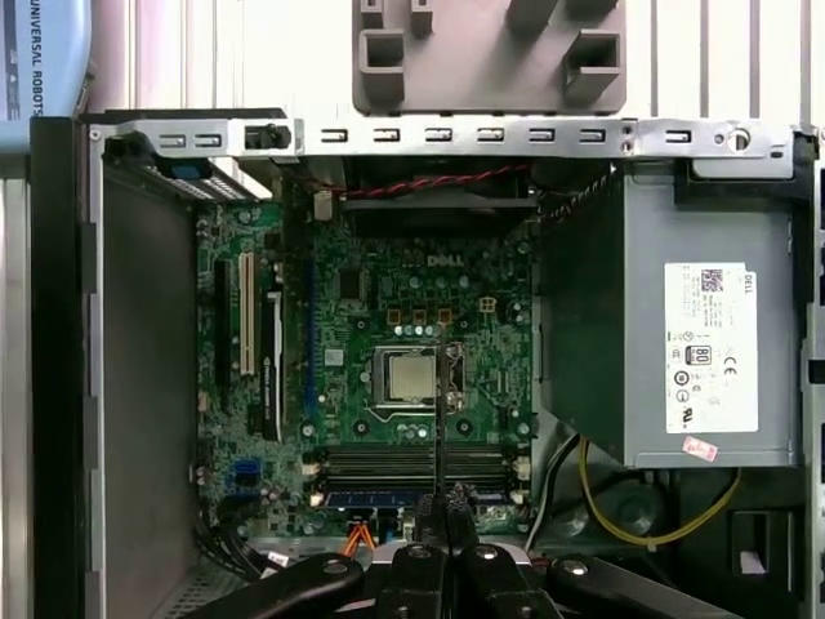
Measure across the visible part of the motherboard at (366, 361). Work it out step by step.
Real size ≈ 24.2 cm
Edges: (199, 361), (531, 361)
Size in the image = 531 - 199 = 332 px
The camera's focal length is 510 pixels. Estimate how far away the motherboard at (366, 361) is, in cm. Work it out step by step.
Distance from the camera = focal length · real size / size in the image = 510 · 24.2 / 332 = 37.2 cm
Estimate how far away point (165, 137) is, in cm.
21.4
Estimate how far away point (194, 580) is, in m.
0.349
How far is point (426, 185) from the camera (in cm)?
22.5
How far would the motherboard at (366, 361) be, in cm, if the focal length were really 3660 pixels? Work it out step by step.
Distance from the camera = focal length · real size / size in the image = 3660 · 24.2 / 332 = 266.8 cm
